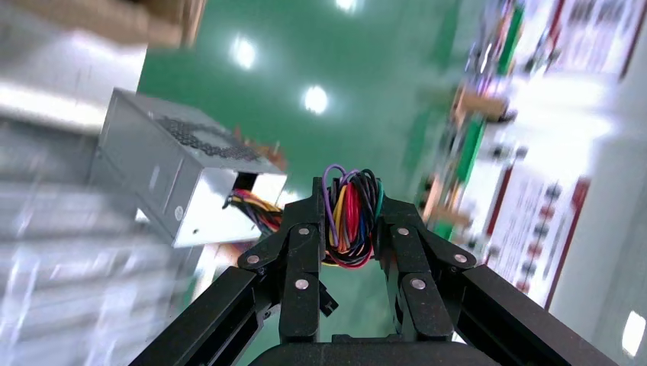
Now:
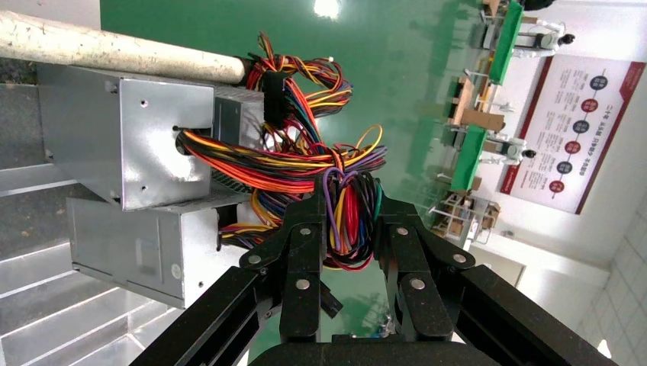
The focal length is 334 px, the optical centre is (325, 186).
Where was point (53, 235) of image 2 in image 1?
[76, 237]
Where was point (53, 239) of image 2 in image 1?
[75, 240]
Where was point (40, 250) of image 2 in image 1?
[65, 246]
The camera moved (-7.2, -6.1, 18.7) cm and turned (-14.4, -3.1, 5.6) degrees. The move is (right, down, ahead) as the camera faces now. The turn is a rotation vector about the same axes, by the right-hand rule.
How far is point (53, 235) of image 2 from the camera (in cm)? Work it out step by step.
Match in image 1: (76, 237)
Lens distortion: small
With the camera's turn undone = (76, 237) rotated by (14.4, 3.1, -5.6) degrees = (108, 174)
Disparity in y = 174 - 235 = -61 px
Pixels from centre = 174 - 186 = -12 px
Depth = (focal length * move down - pixels from centre * move ahead) / disparity = (334 * (-6.1) - (-12) * 18.7) / (-61) = (-2037.4 - (-224.4)) / (-61) = -1813 / (-61) = 29.7 cm
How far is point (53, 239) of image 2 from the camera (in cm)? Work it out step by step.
Match in image 1: (75, 240)
Lens distortion: small
With the camera's turn undone = (75, 240) rotated by (14.4, 3.1, -5.6) degrees = (108, 177)
Disparity in y = 177 - 239 = -62 px
Pixels from centre = 177 - 186 = -9 px
Depth = (focal length * move down - pixels from centre * move ahead) / disparity = (334 * (-6.1) - (-9) * 18.7) / (-62) = (-2037.4 - (-168.3)) / (-62) = -1869.1 / (-62) = 30.1 cm
